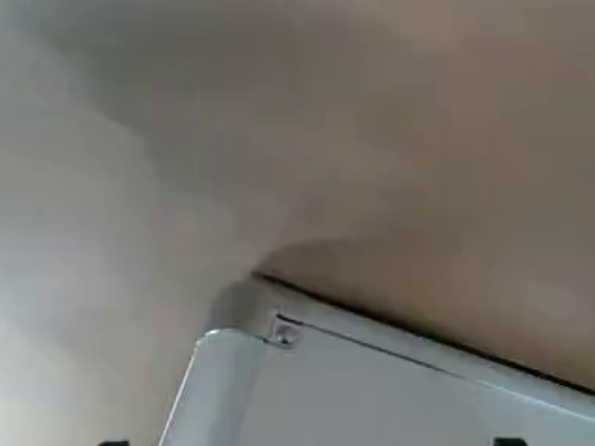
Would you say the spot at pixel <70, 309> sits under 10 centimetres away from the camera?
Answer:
no
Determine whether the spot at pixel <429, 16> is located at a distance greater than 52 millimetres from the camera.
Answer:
yes
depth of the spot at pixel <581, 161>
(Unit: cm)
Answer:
13.0 centimetres
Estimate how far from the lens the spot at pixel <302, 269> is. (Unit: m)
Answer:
0.172 metres
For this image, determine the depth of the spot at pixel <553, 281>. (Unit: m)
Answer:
0.156 metres
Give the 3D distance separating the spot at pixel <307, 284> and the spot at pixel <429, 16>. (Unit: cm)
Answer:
8.7 centimetres
